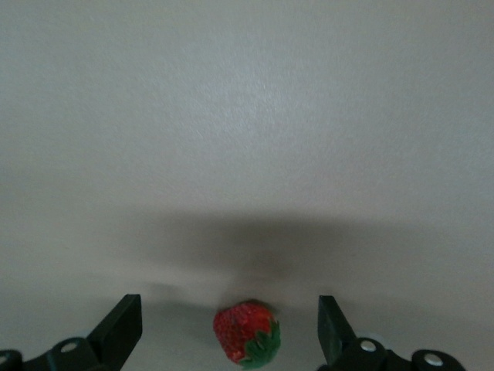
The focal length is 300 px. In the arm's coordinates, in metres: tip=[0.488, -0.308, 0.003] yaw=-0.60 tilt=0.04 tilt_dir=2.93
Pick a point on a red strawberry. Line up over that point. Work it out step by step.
Red strawberry: at (245, 328)
Spot straight below the gripper: (232, 295)
Error right in the image: about 0.008 m
Error up in the image: about -0.009 m
Image right, in the arm's axes = (cos(yaw), sin(yaw)) = (cos(-0.60), sin(-0.60)) = (0.825, -0.565)
Image up, in the arm's axes = (-sin(yaw), cos(yaw)) = (0.565, 0.825)
Move = error right * image right + error up * image up = 0.008 * (0.825, -0.565) + (-0.009) * (0.565, 0.825) = (0.002, -0.012) m
Target = tip + move = (0.488, -0.308) + (0.002, -0.012) = (0.490, -0.320) m
Length of the move = sqrt(0.002^2 + (-0.012)^2) = 0.012 m
Already lined up (within 0.02 m)? 0.012 < 0.02, so yes
